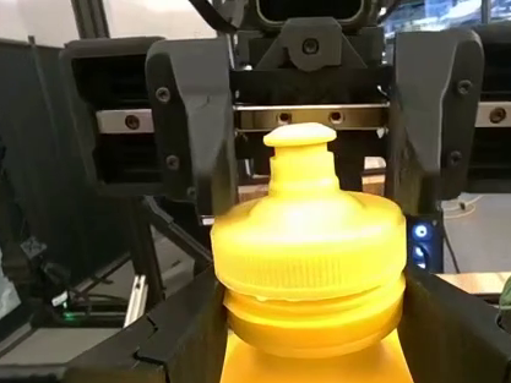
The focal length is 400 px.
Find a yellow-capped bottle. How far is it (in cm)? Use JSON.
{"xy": [309, 242], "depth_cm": 7.4}
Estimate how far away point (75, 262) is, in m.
2.961
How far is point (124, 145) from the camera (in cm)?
16.6
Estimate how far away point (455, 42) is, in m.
0.123
